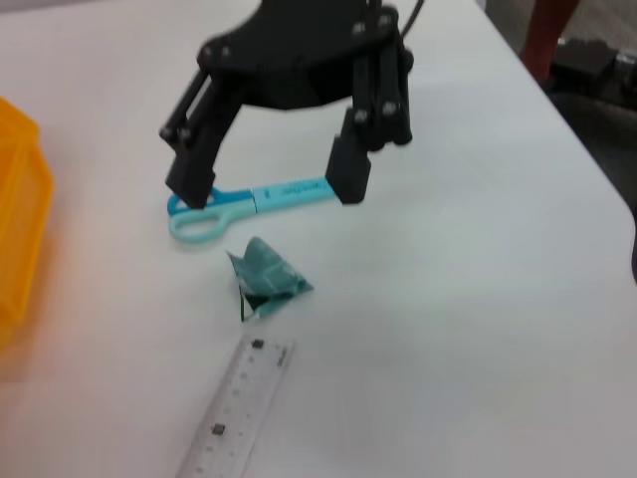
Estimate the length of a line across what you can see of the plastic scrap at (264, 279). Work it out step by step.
Real size ≈ 3.8 cm
Edges: (247, 247), (279, 307)
Size in the image = √((279 − 247)² + (307 − 247)²) = 68 px
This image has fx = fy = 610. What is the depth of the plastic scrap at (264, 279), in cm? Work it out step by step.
Distance = focal length × real size ÷ size in the image = 610 × 3.8 ÷ 68 = 34.1 cm
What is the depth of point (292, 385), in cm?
29.5
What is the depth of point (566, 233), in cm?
34.9
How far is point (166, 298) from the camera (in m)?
0.337
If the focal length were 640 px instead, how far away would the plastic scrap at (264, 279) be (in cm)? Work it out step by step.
Distance = focal length × real size ÷ size in the image = 640 × 3.8 ÷ 68 = 35.8 cm
